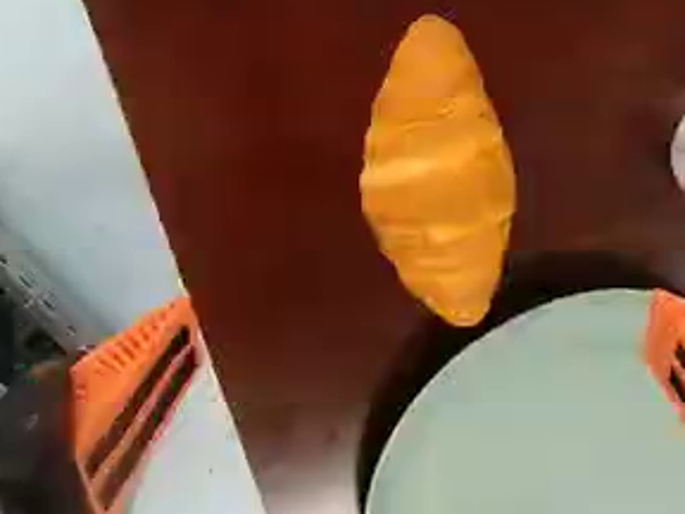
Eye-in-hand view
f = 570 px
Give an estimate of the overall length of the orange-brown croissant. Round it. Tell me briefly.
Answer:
The estimate for the length of the orange-brown croissant is 5 inches.
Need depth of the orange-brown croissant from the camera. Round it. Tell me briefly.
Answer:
The distance between the lens and the orange-brown croissant is 9 inches.
